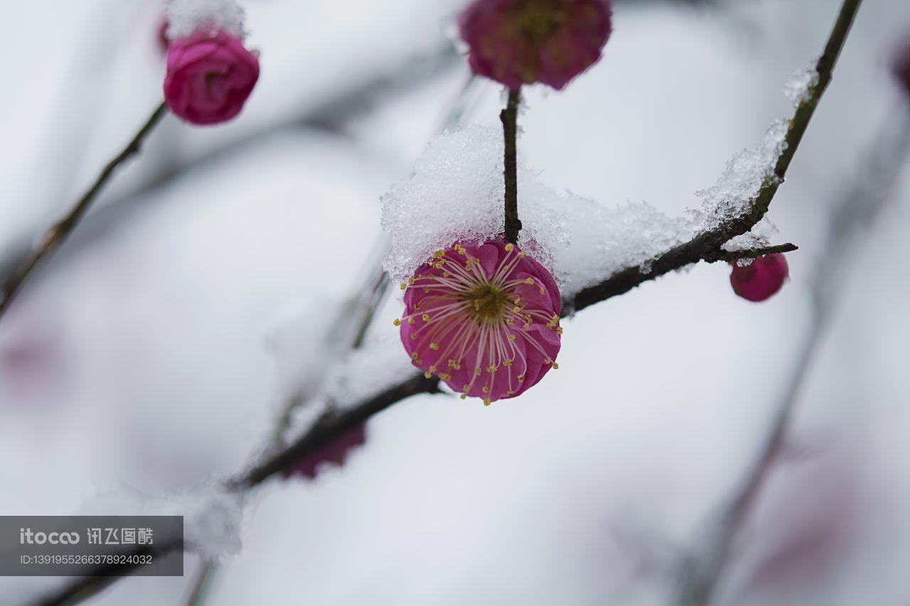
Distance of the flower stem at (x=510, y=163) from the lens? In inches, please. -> 4.2
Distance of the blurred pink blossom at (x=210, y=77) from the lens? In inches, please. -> 6.1
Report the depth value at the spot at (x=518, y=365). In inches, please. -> 5.4
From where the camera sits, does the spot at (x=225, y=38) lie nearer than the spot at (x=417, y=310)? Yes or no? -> No.
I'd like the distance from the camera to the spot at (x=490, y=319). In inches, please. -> 5.8
